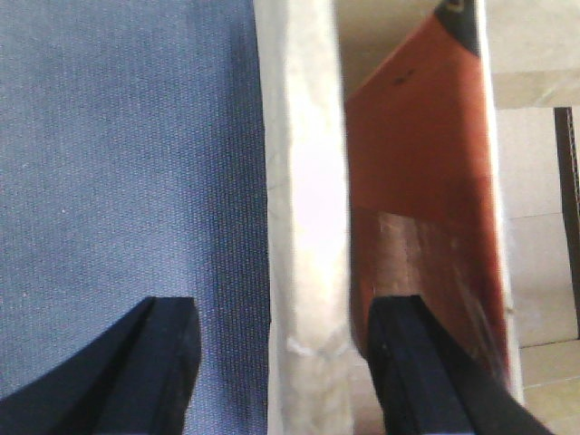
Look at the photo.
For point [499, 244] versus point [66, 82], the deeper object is point [66, 82].
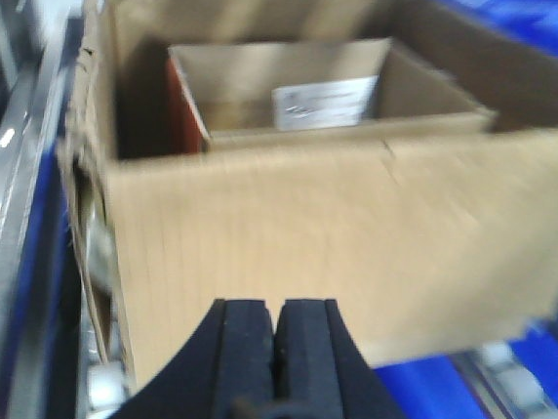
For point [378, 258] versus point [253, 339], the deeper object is point [378, 258].
